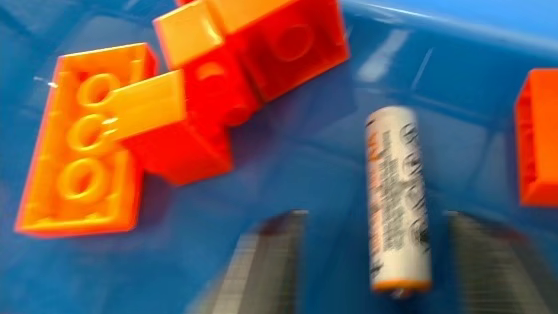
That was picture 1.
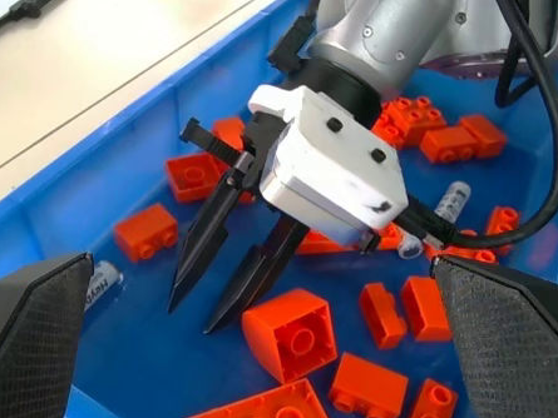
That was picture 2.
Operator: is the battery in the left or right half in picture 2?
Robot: Right
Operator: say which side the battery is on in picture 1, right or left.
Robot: Right
